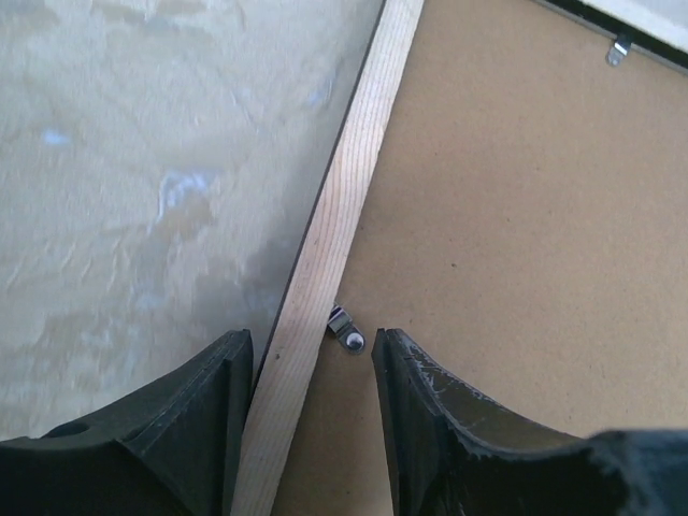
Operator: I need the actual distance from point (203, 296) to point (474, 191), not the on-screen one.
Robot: 115 millimeters
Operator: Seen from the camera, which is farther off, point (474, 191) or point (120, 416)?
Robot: point (474, 191)
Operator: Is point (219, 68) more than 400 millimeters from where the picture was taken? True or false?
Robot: false
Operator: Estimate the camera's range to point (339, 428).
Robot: 156 millimeters
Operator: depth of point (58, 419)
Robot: 137 millimeters
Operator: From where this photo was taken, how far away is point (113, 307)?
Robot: 149 millimeters
